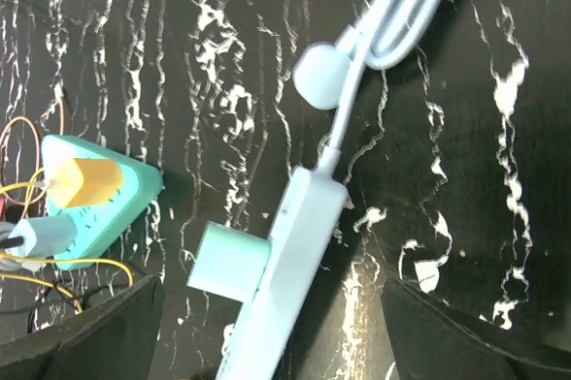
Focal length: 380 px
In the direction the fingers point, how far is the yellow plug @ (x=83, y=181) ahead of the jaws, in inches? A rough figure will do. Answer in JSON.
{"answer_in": 6}
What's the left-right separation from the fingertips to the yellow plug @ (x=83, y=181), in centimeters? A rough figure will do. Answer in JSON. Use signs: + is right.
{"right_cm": -15}
